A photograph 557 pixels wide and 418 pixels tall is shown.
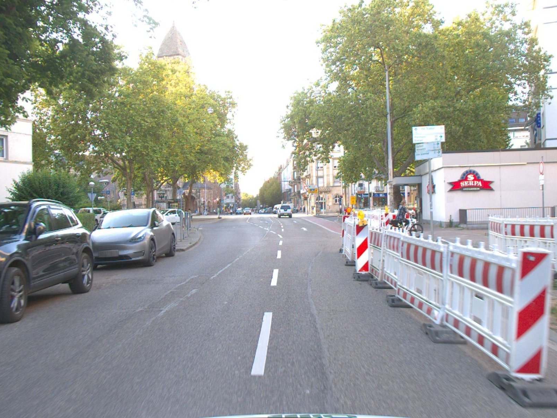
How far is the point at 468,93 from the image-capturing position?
47376 millimetres

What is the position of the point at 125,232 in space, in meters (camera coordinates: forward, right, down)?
(15.90, -4.32, 0.63)

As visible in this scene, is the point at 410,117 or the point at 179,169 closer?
the point at 410,117

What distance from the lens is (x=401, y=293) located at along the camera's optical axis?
29.7 feet

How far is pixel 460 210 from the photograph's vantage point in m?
34.0

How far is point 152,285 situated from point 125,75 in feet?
24.5

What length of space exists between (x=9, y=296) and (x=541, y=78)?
4681 cm

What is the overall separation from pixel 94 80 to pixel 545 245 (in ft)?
40.9

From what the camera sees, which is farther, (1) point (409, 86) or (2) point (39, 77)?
(1) point (409, 86)

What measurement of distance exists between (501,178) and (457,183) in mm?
2629

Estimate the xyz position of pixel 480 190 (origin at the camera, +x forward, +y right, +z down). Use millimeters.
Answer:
(34087, 12317, -1060)

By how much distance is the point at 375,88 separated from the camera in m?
44.8

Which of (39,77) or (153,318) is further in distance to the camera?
(39,77)

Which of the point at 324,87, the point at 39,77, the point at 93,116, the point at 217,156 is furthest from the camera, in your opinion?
the point at 217,156

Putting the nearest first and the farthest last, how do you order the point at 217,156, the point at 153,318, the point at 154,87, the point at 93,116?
the point at 153,318 → the point at 93,116 → the point at 154,87 → the point at 217,156

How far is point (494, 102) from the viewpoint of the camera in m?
39.6

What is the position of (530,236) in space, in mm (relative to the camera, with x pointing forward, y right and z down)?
(12284, 5518, 577)

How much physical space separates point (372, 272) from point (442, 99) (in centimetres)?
3223

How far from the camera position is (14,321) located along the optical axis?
781 cm

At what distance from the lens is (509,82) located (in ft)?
144

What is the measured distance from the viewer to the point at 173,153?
65486 millimetres

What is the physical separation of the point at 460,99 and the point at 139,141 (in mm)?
30207

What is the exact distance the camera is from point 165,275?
45.5 ft
